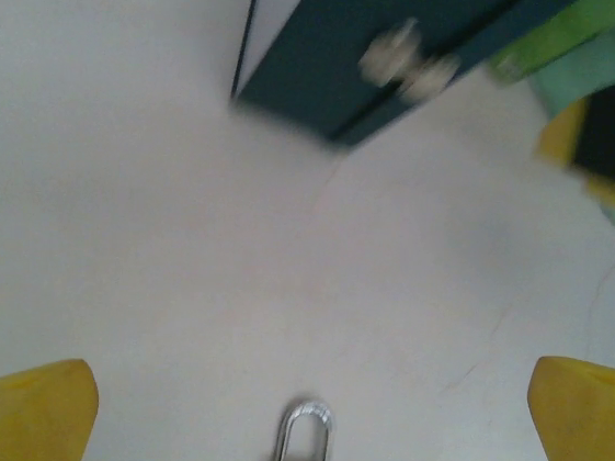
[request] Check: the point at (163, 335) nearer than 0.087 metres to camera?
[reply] No.
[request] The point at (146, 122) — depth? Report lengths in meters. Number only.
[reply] 0.210
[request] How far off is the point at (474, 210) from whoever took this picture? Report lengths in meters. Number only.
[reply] 0.324
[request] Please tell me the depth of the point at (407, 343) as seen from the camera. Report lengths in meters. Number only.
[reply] 0.261
